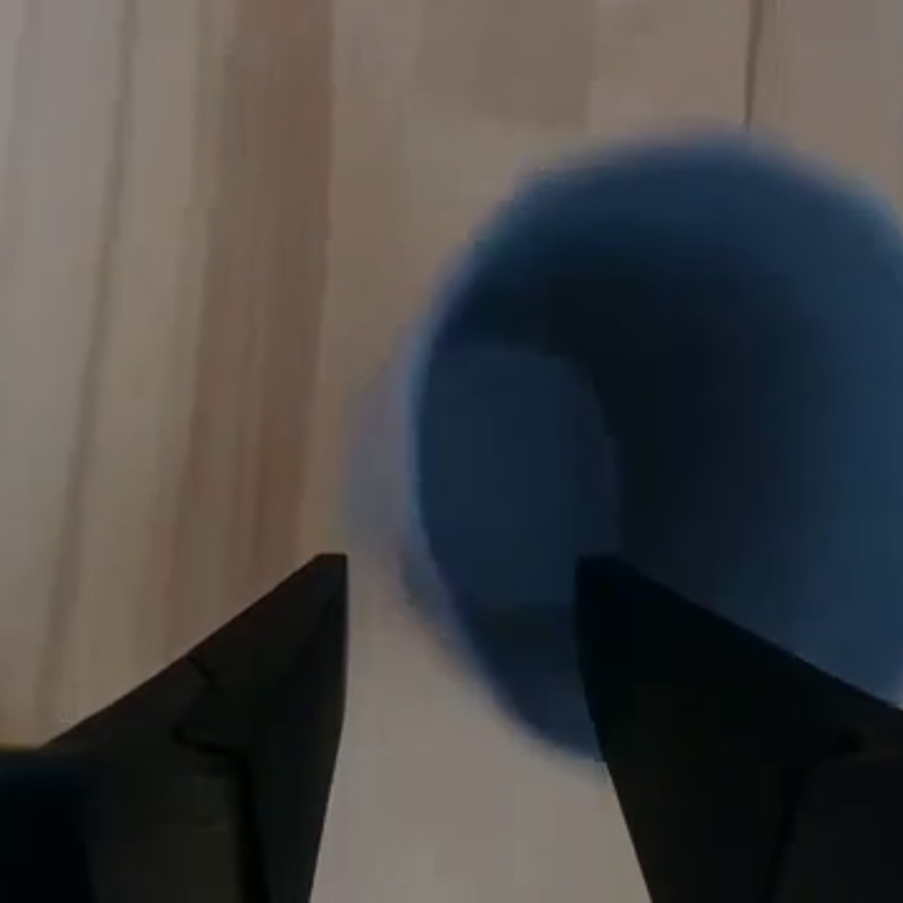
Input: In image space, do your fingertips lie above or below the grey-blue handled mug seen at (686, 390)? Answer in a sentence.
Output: In the camera image, the fingertips are below the grey-blue handled mug seen at (686, 390).
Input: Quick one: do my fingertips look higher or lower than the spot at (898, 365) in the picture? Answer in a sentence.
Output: In the picture, the fingertips appear lower than the spot at (898, 365).
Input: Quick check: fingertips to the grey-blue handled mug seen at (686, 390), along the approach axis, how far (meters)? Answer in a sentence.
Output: For the fingertips to be even with the grey-blue handled mug seen at (686, 390), the arm must advance 0.071 m.
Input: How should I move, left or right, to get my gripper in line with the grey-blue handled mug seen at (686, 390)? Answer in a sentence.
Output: The side of the gripper that the grey-blue handled mug seen at (686, 390) is on is the right.
